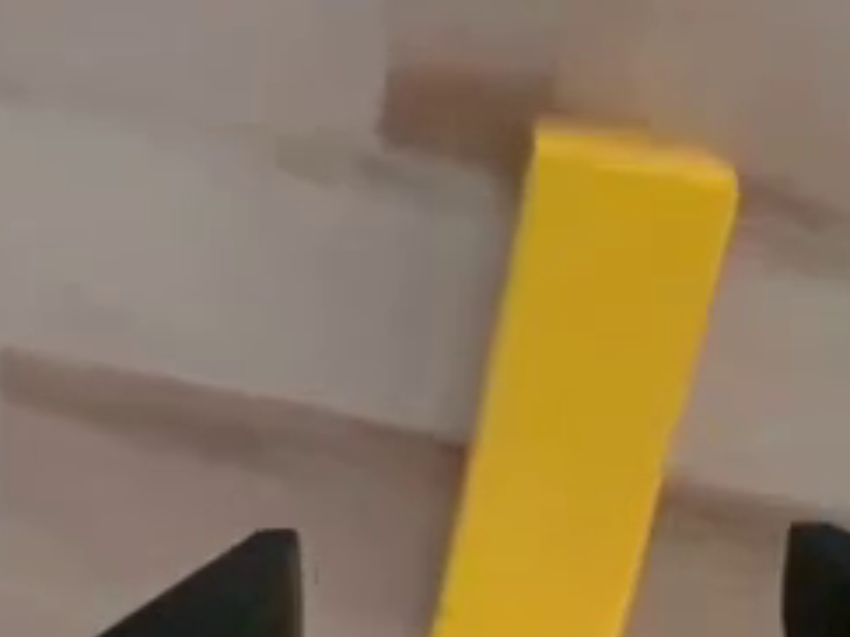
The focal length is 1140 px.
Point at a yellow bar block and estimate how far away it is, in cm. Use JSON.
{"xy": [631, 197], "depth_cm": 15.2}
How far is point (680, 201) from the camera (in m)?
0.152
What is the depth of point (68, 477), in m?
0.193
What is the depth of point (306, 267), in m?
0.177
